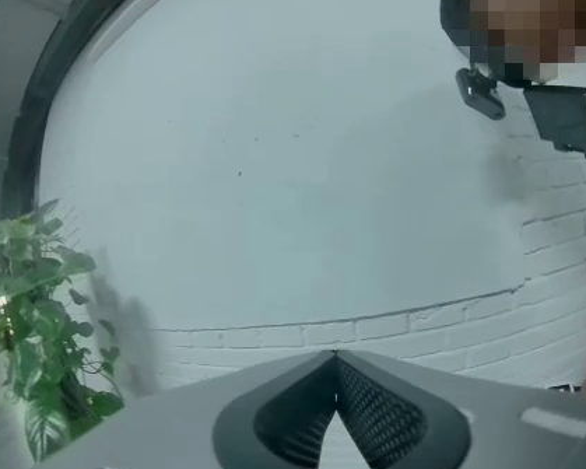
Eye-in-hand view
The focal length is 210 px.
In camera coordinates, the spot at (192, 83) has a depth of 60.8 centimetres.
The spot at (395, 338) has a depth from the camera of 38.3 centimetres.
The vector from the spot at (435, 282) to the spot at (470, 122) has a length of 35.2 centimetres.
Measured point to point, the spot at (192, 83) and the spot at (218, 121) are 22.6 centimetres apart.
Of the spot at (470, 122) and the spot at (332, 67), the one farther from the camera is the spot at (332, 67).
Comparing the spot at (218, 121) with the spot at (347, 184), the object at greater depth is the spot at (218, 121).
